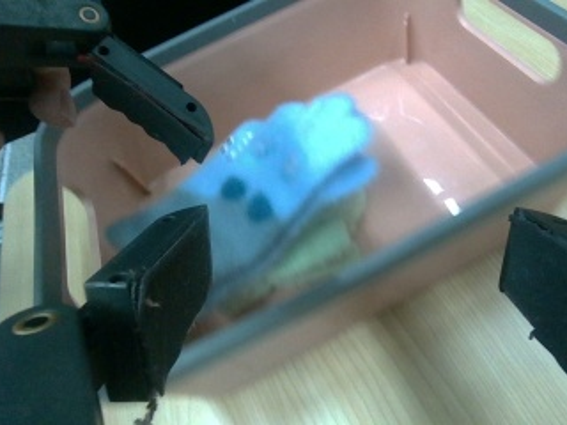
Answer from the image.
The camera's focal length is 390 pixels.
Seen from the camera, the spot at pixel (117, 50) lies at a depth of 11.7cm.
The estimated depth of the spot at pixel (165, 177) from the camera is 30.6cm.
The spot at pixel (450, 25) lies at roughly 24.3cm from the camera.
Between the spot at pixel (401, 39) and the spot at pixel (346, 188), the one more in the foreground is the spot at pixel (346, 188).
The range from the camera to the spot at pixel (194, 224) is 8.2cm.
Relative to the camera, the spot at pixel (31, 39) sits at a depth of 11.1cm.
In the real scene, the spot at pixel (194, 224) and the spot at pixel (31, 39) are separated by 7.6cm, point to point.
